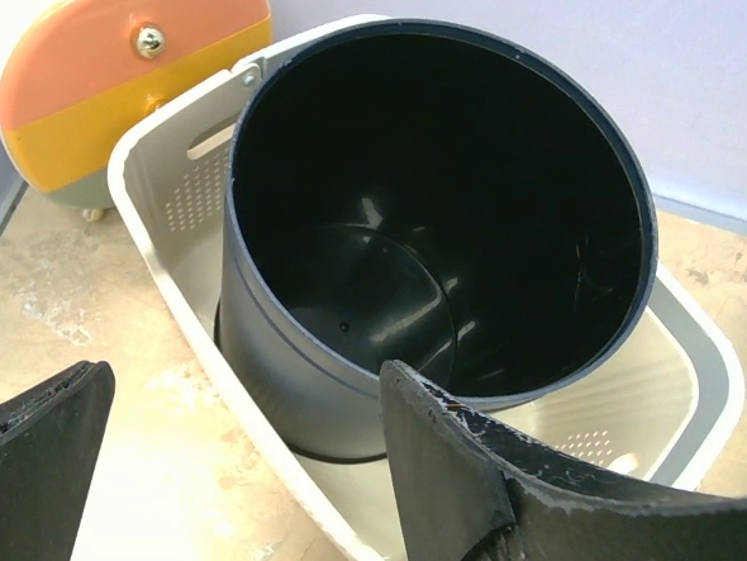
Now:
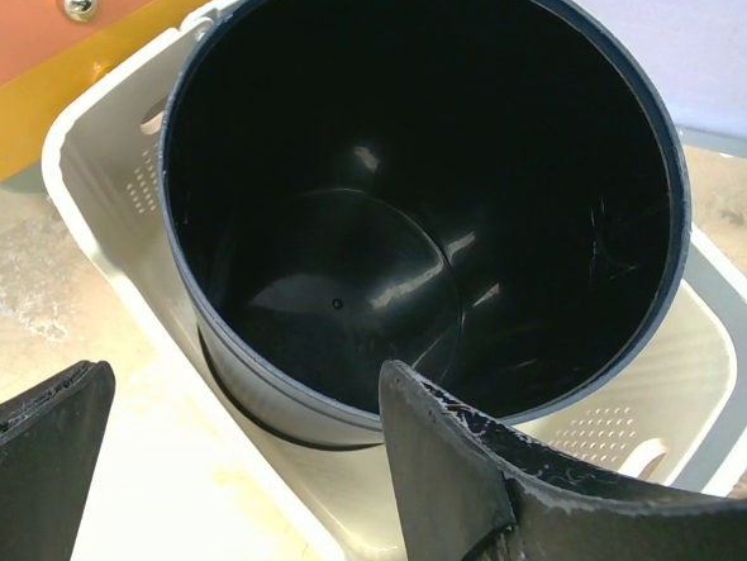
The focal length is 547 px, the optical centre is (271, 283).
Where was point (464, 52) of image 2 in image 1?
[472, 108]
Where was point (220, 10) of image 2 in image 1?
[267, 59]
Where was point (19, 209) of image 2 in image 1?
[54, 222]
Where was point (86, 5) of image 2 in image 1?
[155, 45]
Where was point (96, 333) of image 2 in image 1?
[119, 340]
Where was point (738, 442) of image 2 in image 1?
[699, 451]
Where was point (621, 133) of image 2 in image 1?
[602, 181]
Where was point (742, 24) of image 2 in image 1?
[703, 109]
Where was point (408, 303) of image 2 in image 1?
[408, 331]
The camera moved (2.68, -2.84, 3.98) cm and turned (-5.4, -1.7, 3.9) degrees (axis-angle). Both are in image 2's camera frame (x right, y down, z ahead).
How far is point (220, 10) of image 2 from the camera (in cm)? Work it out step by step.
Same point in image 1: (267, 59)
Lens distortion: small
Without the rotation = (267, 59) rotated by (5.4, 1.7, -3.9) degrees = (266, -3)
Shift in x = 266 - 220 = 46 px
Pixels from centre = 266 - 271 = -5 px
Depth = (focal length * move right - pixels from centre * move ahead) / shift = (547 * 2.68 - (-5) * 3.98) / 46 = (1465.96 - (-19.9)) / 46 = 1485.86 / 46 = 32.3 cm
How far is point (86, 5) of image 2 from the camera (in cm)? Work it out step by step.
Same point in image 1: (155, 45)
Lens distortion: small
Without the rotation = (155, 45) rotated by (5.4, 1.7, -3.9) degrees = (149, -9)
Shift in x = 149 - 86 = 63 px
Pixels from centre = 149 - 271 = -122 px
Depth = (focal length * move right - pixels from centre * move ahead) / shift = (547 * 2.68 - (-122) * 3.98) / 63 = (1465.96 - (-485.56)) / 63 = 1951.52 / 63 = 31.0 cm
